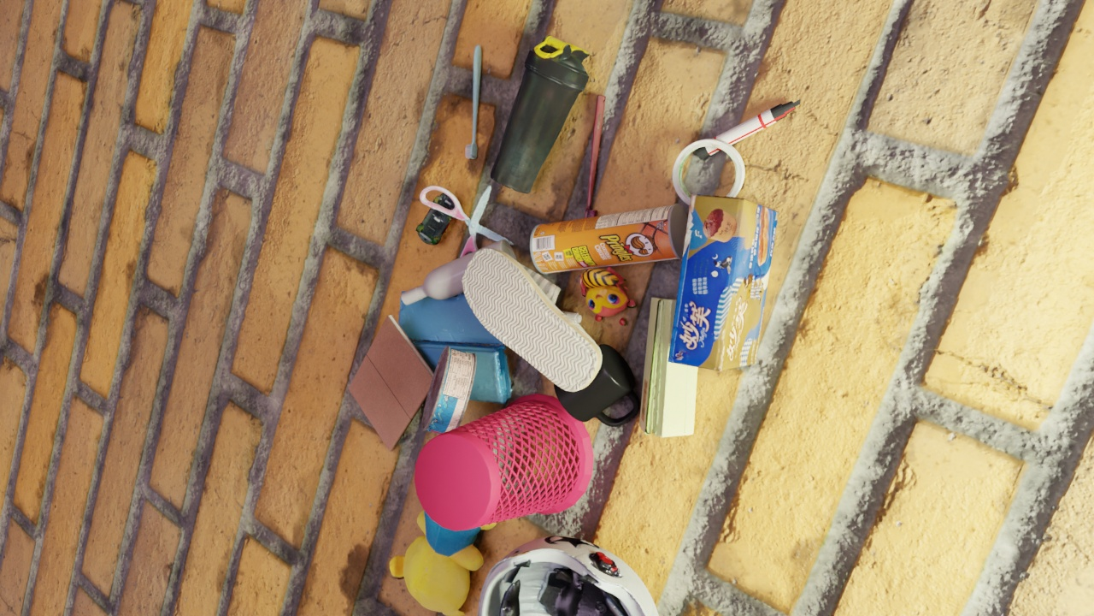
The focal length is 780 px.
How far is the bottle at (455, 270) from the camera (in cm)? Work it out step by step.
Edges: (402, 302), (513, 248)
Real span ~ 19.3 cm
Span in pixels = sqrt((513 - 402)**2 + (302 - 248)**2) = 123 px
Depth = focal length * real span / span in pixels = 780 * 19.3 / 123 = 122.4 cm
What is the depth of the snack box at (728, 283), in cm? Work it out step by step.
Edges: (736, 197), (709, 369)
Real span ~ 21.7 cm
Span in pixels = sqrt((736 - 709)**2 + (369 - 197)**2) = 174 px
Depth = focal length * real span / span in pixels = 780 * 21.7 / 174 = 97.3 cm
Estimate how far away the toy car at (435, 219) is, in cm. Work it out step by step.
Edges: (451, 198), (423, 241)
Real span ~ 8.4 cm
Span in pixels = sqrt((451 - 423)**2 + (241 - 198)**2) = 51 px
Depth = focal length * real span / span in pixels = 780 * 8.4 / 51 = 128.5 cm
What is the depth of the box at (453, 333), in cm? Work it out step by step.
Edges: (421, 299), (504, 403)
Real span ~ 21.4 cm
Span in pixels = sqrt((504 - 421)**2 + (403 - 299)**2) = 133 px
Depth = focal length * real span / span in pixels = 780 * 21.4 / 133 = 125.5 cm
